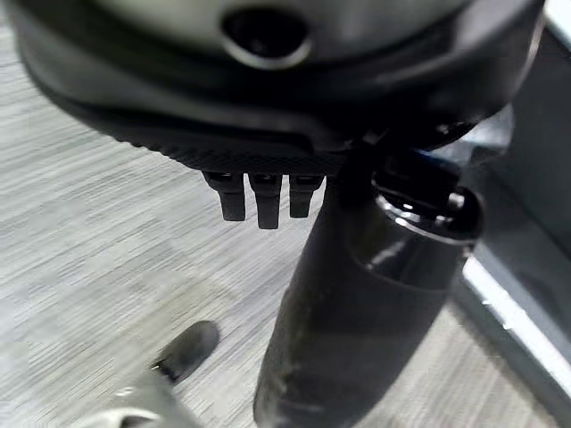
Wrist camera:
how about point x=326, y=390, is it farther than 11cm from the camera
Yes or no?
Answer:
no
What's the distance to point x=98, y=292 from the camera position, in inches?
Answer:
20.3in
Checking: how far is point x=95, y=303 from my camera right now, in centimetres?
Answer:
50.9cm
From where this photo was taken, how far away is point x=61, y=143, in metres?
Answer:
0.579m
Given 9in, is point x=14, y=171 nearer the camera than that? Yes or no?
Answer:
no
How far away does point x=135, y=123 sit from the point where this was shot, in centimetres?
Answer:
5.6cm
